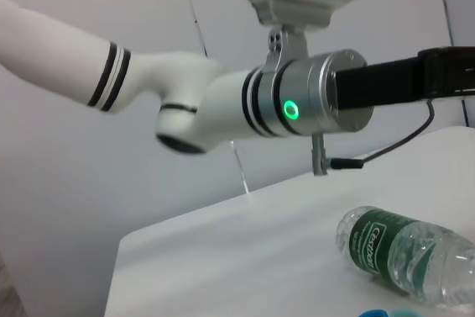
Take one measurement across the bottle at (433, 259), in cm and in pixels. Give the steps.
Real size: about 6.4 cm
Opposite edges: (414, 299), (449, 229)
Apparent size = sqrt((449 - 414)^2 + (299 - 229)^2) = 78 px
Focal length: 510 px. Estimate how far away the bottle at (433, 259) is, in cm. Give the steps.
Distance from the camera = focal length * real size / apparent size = 510 * 6.4 / 78 = 41.8 cm
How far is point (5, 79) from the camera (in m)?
0.738
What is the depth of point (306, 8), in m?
0.384
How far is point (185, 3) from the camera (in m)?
0.767
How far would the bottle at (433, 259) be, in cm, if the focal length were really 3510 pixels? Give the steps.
Distance from the camera = focal length * real size / apparent size = 3510 * 6.4 / 78 = 288.0 cm
